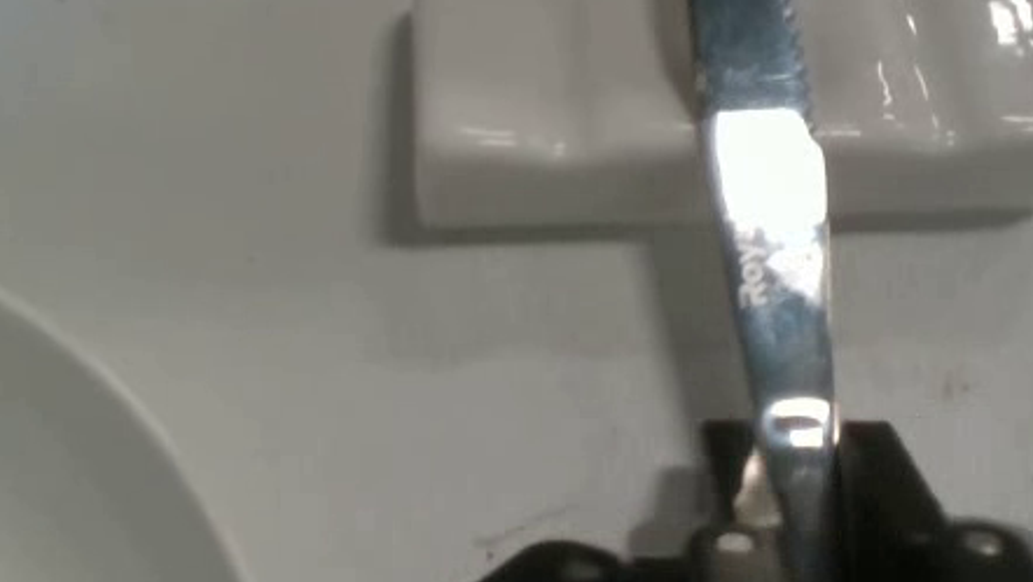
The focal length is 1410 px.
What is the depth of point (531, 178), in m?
0.212
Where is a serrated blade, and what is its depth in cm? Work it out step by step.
Pixel: (767, 176)
Edge pixels: (712, 184), (824, 164)
Size in pixels = √((824 - 712)² + (184 - 164)²) = 114 px
Physical size ≈ 1.6 cm
Distance from the camera = focal length · physical size / size in pixels = 1410 · 1.6 / 114 = 19.8 cm
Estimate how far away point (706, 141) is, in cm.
20.5
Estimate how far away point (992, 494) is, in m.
0.212
